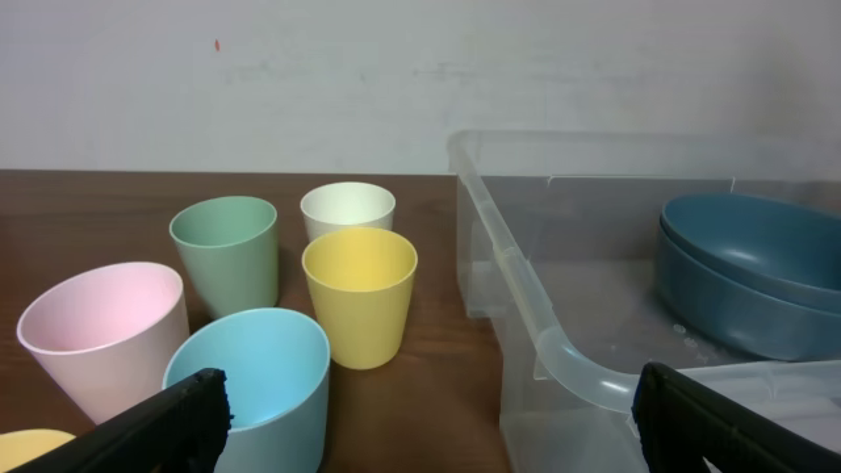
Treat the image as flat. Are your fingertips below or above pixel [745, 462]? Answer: above
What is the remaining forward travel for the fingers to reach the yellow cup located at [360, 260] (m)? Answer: 0.217 m
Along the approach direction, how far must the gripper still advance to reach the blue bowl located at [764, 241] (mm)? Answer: 285 mm
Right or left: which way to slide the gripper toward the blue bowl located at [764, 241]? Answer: right
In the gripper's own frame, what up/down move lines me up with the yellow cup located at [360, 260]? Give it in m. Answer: down: 0.088 m
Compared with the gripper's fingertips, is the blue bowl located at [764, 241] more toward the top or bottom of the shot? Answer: top
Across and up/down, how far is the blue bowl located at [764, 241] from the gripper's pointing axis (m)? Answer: right: 0.320 m, down: 0.106 m
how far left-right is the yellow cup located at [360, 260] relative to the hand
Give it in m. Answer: left: 0.048 m
